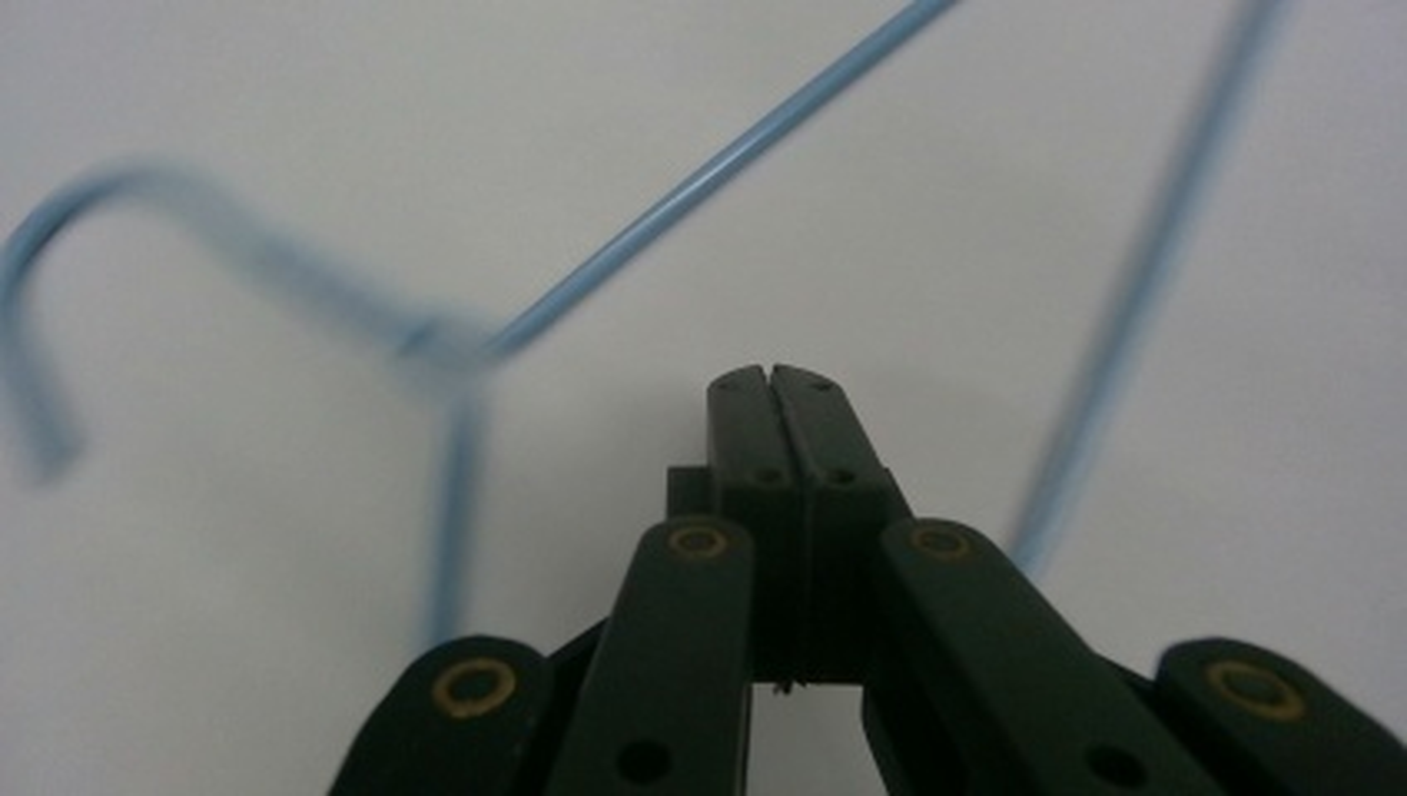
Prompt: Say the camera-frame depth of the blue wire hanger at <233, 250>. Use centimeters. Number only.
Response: 16.4

